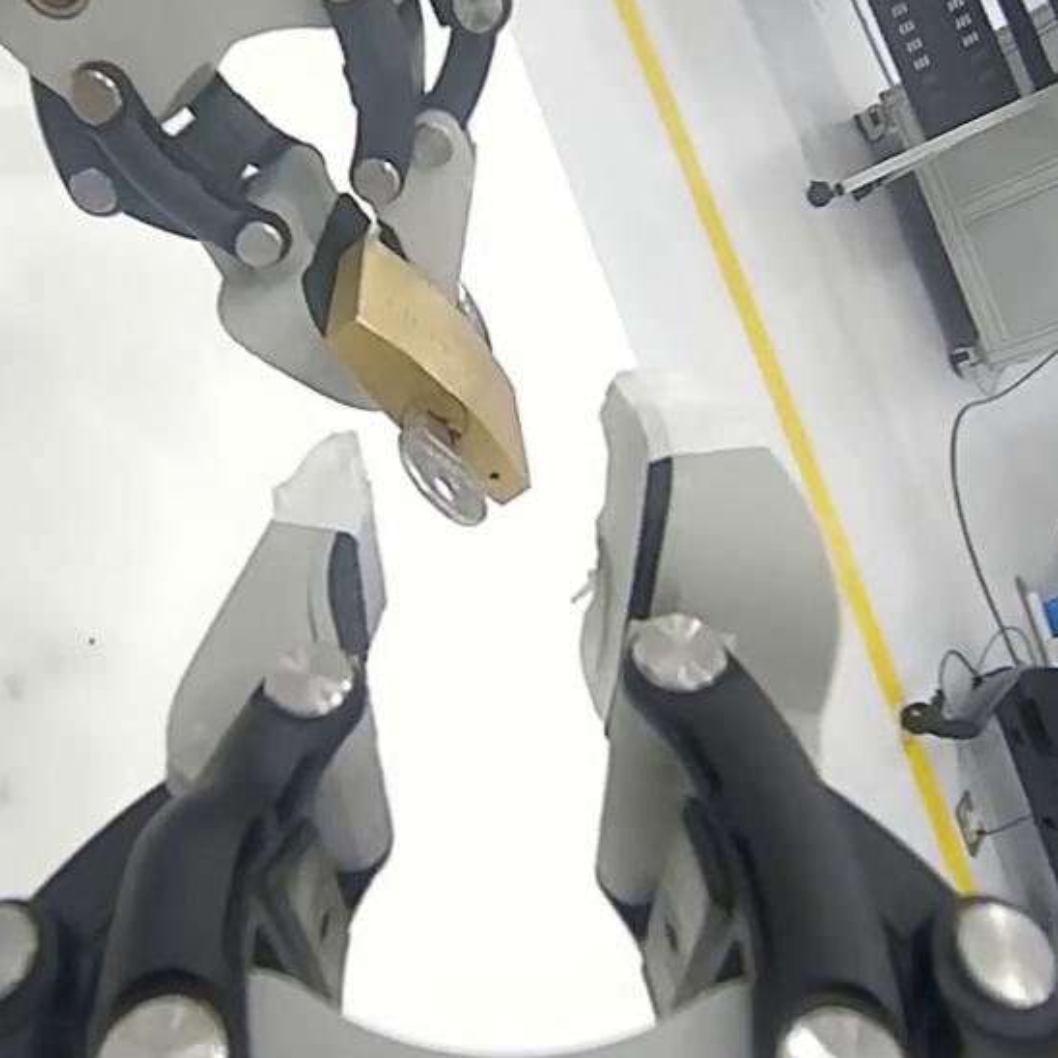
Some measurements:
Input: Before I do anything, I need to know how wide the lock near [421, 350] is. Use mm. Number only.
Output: 24
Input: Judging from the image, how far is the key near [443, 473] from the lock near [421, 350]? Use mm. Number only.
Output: 29
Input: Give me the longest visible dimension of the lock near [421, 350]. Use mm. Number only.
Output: 50
